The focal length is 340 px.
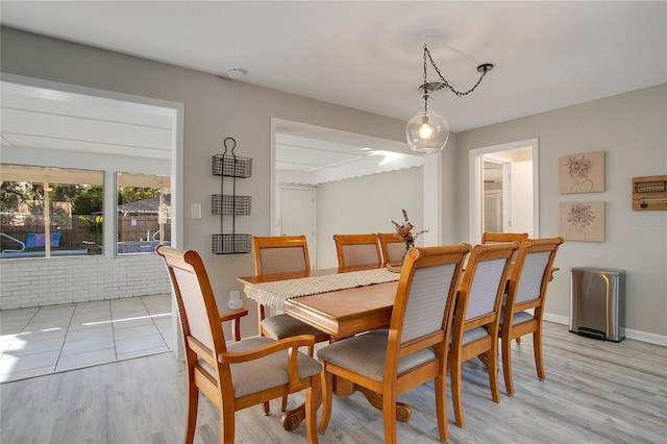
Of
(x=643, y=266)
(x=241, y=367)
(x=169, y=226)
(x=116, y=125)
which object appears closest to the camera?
(x=241, y=367)

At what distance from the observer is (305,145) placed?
5.29m

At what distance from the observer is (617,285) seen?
332 cm

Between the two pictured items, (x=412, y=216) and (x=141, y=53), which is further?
(x=412, y=216)

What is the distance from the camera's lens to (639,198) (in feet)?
11.0

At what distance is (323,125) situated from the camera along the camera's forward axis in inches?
147

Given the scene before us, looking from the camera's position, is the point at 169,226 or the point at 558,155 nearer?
the point at 558,155

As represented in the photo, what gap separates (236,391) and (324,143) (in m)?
4.27

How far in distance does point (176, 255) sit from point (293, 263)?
138cm

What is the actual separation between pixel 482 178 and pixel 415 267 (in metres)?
3.98

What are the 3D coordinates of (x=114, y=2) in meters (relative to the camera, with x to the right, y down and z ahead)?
(-1.30, -1.30, 2.03)

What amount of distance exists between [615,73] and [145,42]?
12.8 ft

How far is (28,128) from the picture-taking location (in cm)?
404

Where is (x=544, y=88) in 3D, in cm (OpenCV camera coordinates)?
(207, -131, 335)

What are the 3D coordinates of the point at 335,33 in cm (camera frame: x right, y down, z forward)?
(1, -131, 238)

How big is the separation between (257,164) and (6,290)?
4249 millimetres

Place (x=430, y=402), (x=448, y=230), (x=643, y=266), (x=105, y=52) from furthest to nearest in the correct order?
(x=448, y=230) > (x=643, y=266) > (x=105, y=52) > (x=430, y=402)

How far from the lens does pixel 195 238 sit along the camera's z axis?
2975mm

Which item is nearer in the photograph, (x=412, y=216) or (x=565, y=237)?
(x=565, y=237)

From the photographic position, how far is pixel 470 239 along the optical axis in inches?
190

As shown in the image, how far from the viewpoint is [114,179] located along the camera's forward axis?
541 cm

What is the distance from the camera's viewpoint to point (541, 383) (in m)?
2.43

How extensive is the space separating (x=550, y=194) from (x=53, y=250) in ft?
22.4
